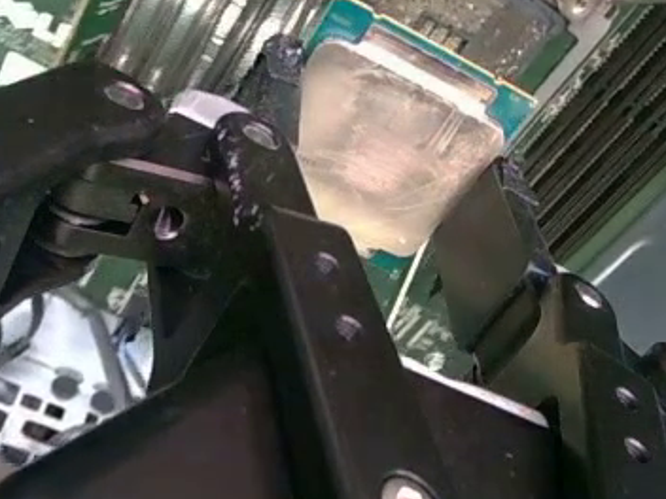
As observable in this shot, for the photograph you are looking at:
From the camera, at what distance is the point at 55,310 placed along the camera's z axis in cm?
29.1

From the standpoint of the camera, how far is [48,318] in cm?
29.3

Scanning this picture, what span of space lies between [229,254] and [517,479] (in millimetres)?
44

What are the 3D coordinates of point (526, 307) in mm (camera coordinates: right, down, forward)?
(31, 9, 122)

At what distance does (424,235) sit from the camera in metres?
0.16

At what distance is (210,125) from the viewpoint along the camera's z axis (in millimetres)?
117

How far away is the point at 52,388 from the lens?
310mm

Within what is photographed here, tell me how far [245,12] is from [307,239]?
127 mm

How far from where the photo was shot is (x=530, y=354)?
11.2 cm

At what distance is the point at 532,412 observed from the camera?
96 mm

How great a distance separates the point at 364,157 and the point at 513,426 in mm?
71

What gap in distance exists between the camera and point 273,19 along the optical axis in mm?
200

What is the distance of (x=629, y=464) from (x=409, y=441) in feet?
0.10

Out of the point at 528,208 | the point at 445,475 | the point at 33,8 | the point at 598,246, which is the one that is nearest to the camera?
the point at 445,475

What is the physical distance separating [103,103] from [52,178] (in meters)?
0.02

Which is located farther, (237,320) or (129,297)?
(129,297)

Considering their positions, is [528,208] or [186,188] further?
[528,208]

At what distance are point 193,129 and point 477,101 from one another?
0.06m

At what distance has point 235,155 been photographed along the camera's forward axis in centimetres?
10.5

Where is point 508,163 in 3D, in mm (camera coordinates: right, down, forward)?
(35, -17, 150)

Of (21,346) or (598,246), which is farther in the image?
(21,346)

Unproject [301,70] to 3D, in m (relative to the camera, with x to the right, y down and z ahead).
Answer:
(-0.006, -0.033, 0.135)

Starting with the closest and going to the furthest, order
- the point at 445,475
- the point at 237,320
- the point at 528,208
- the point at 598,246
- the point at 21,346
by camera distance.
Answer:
1. the point at 445,475
2. the point at 237,320
3. the point at 528,208
4. the point at 598,246
5. the point at 21,346
